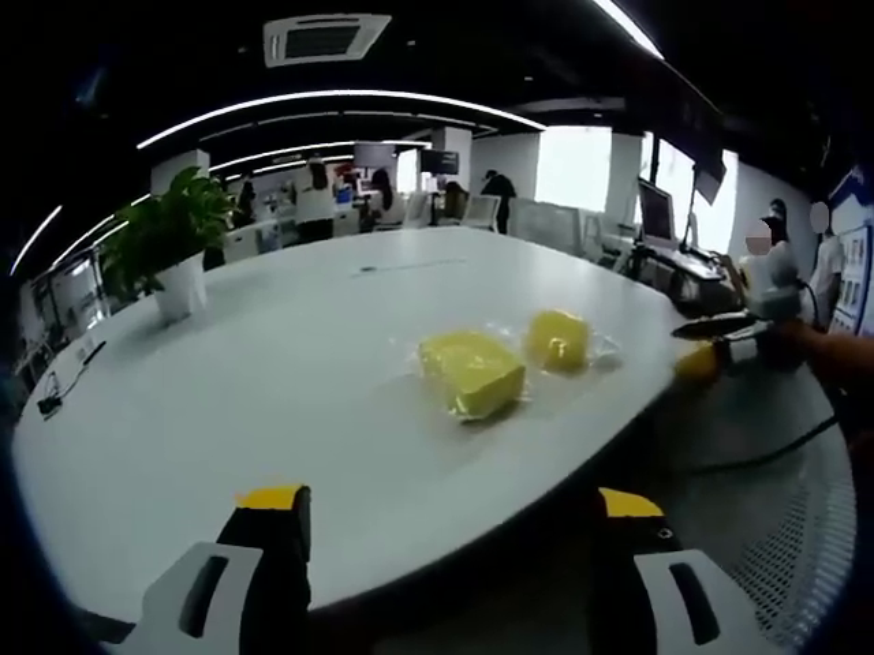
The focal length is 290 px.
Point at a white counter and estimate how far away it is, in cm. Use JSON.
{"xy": [273, 370], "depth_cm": 30.1}
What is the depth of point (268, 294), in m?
0.515
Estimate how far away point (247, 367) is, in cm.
30.1
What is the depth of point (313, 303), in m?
0.467
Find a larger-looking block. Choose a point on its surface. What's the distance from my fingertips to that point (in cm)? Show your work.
Where the fingertips would meet: at (446, 468), depth ≈ 12.4 cm
Larger-looking block: at (471, 371), depth ≈ 24.8 cm
Forward = object depth - fingertip depth = 24.8 - 12.4 = 12.4 cm
Right of the fingertips ≈ 2.0 cm
Down from the fingertips ≈ -3.7 cm
Distance = √(forward² + right² + down²) = √(12.4² + 2.0² + (-3.7)²) = 13.1 cm
